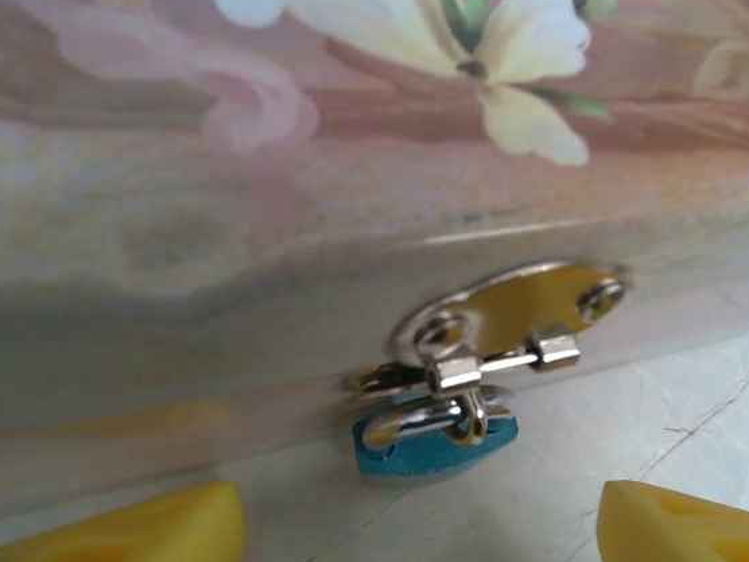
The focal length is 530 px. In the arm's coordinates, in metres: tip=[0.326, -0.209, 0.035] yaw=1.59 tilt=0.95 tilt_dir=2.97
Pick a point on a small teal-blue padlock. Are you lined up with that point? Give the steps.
Small teal-blue padlock: at (419, 440)
Spot straight below the gripper: (400, 519)
Offset right in the picture ≈ 0.000 m
Offset up in the picture ≈ 0.013 m
Picture right, in the arm's axes = (cos(yaw), sin(yaw)) = (cos(1.59), sin(1.59)) = (-0.019, 1.000)
Picture up, in the arm's axes = (-sin(yaw), cos(yaw)) = (-1.000, -0.019)
Move = offset right · picture right + offset up · picture up = 0.000 · (-0.019, 1.000) + 0.013 · (-1.000, -0.019) = (-0.013, 0.000) m
Goal = tip + move = (0.326, -0.209) + (-0.013, 0.000) = (0.313, -0.209) m
Length of the move = √((-0.013)² + 0.000²) = 0.013 m
Lined up (within 0.02 m)? 0.013 < 0.02, so yes
